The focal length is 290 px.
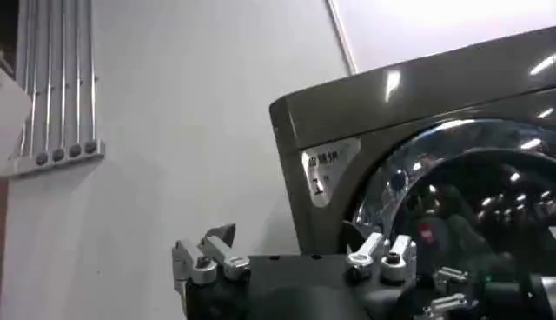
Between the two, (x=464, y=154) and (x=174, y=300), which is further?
(x=174, y=300)

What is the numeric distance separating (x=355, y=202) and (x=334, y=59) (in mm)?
1162

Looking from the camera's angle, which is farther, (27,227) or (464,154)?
(27,227)

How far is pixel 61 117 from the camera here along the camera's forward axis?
1.641 meters

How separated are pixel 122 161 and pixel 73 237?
45.9 cm

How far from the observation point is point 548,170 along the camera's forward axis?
523mm

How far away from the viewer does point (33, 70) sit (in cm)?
177.6

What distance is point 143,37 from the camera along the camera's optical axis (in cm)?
174.7

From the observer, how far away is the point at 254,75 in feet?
5.133

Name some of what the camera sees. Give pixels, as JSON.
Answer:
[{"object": "door", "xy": [469, 191]}]

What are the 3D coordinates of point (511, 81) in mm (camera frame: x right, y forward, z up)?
(473, 571, 159)

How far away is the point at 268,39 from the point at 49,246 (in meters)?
1.619

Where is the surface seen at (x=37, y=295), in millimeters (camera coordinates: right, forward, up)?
(-1207, 1445, -682)

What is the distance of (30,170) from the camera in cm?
157.3

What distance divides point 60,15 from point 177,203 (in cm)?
158.0

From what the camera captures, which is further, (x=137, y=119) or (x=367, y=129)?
(x=137, y=119)

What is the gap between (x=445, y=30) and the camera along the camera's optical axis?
4.884ft

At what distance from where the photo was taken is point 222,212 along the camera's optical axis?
1.387 metres
